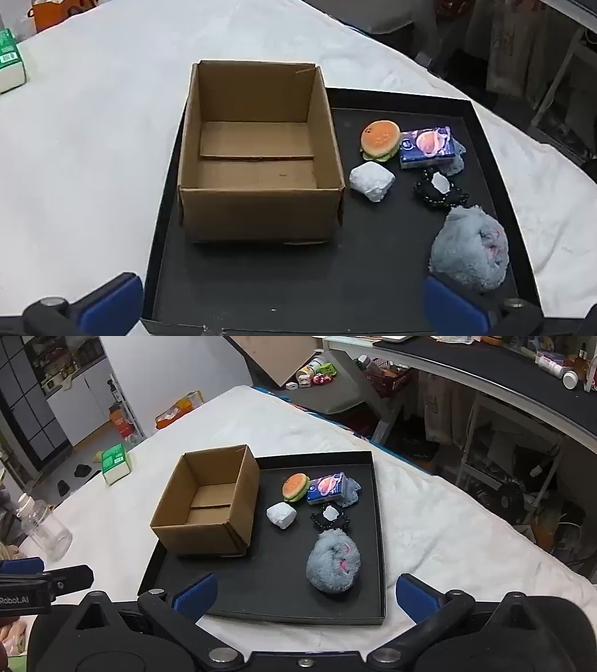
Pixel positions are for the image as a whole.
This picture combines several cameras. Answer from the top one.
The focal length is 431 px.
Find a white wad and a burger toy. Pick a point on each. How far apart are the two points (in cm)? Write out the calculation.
White wad: pixel (371, 181), depth ~ 48.0 cm
Burger toy: pixel (380, 139), depth ~ 51.9 cm
Gap in the image plane ~ 5.5 cm
Depth gap = 51.9 - 48.0 = 3.9 cm
Distance = sqrt(gap in the image plane**2 + depth gap**2) = sqrt(5.5**2 + 3.9**2) = 6.7 cm
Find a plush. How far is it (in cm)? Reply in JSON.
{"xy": [471, 248], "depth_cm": 38.9}
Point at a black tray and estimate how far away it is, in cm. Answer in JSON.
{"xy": [291, 309], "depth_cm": 40.3}
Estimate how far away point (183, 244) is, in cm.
44.2
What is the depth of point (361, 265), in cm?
43.7
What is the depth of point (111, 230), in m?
0.45
